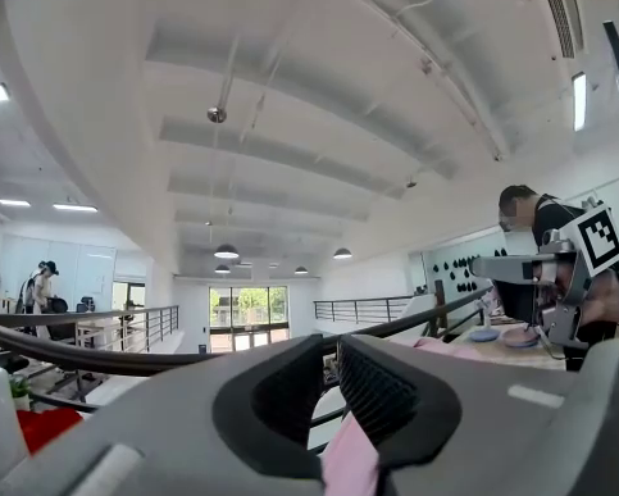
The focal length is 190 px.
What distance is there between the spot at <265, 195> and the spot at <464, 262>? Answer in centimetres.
approx. 636.5 cm
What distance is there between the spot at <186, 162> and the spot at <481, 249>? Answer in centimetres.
approx. 804.0 cm
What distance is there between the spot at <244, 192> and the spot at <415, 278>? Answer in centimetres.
approx. 604.1 cm
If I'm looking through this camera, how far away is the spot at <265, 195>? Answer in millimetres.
approx. 5023 mm
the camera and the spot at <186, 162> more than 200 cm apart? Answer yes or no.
yes
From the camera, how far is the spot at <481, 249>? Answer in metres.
approx. 4.558 m
